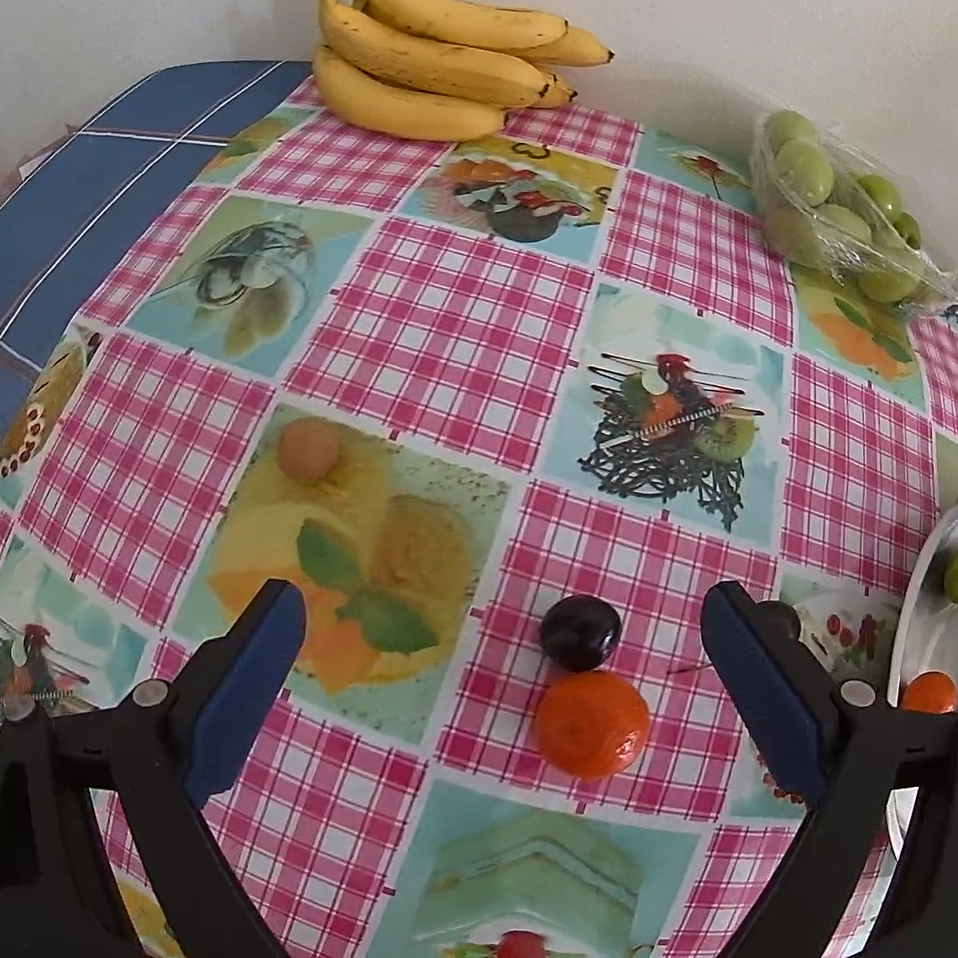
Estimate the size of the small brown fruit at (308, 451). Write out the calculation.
Real size: about 2.8 cm
Opposite edges: (308, 416), (308, 484)
Apparent size = 484 - 416 = 68 px
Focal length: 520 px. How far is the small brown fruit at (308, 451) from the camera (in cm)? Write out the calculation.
Distance from the camera = focal length * real size / apparent size = 520 * 2.8 / 68 = 21.4 cm
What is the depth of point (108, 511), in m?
0.193
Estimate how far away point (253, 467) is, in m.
0.211
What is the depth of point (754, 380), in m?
0.253
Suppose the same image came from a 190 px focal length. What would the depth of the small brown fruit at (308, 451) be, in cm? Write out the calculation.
Distance from the camera = focal length * real size / apparent size = 190 * 2.8 / 68 = 7.8 cm
